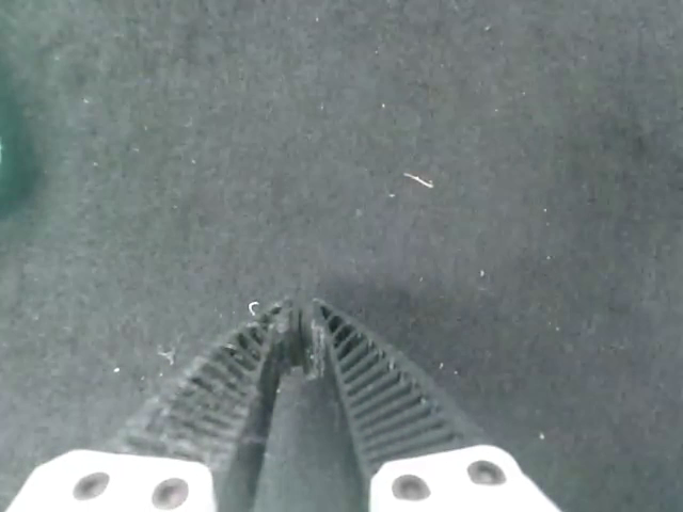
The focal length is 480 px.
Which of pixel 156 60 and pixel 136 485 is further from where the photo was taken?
pixel 156 60

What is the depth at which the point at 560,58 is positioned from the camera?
16.3 centimetres

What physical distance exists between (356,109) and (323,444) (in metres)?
0.11

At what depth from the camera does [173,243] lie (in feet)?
0.49

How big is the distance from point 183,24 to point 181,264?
0.253ft

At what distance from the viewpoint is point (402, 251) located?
0.15 meters

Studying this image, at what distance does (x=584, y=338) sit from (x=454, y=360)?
4.3cm

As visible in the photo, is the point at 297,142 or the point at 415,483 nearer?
the point at 415,483

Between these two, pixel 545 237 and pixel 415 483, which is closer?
pixel 415 483

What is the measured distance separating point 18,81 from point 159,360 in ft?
0.32

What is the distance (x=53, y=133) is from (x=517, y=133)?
147 millimetres

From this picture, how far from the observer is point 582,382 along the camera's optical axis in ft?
0.51

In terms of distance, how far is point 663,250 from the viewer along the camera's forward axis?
161mm

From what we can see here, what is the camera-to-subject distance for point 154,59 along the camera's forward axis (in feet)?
0.50

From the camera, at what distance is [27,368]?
0.472 ft

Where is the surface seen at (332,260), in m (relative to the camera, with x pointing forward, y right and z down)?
(0.153, -0.007, 0.001)

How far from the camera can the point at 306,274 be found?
15.2 cm

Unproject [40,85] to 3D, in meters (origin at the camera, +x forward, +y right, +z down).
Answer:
(0.150, -0.097, -0.053)

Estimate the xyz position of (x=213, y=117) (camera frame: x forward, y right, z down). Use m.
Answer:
(0.152, -0.044, -0.044)

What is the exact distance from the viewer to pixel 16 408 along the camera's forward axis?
14.3 cm

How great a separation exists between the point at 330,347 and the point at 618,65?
0.455ft
